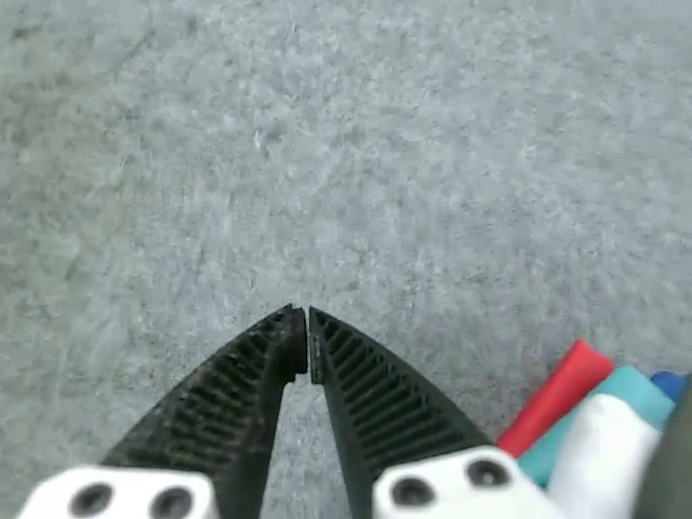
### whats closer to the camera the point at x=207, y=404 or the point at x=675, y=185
the point at x=207, y=404

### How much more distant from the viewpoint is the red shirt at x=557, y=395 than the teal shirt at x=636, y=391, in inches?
around 1.2 in

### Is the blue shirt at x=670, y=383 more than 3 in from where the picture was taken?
yes

